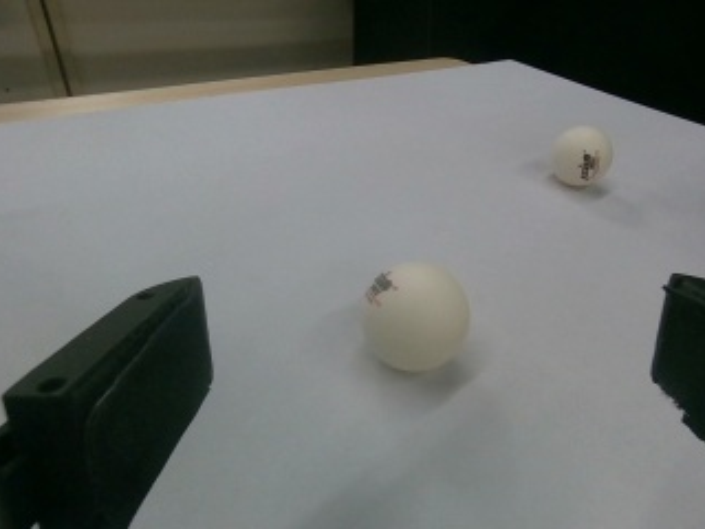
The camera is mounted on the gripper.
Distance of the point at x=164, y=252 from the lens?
Depth: 23.1 centimetres.

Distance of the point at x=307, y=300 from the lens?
Depth: 21.0 centimetres.

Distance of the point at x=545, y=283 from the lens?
Depth: 23.2 centimetres.

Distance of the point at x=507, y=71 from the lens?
Depth: 55.6 centimetres.

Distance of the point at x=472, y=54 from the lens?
Depth: 113.3 centimetres.

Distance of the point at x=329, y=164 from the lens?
Depth: 32.1 centimetres.

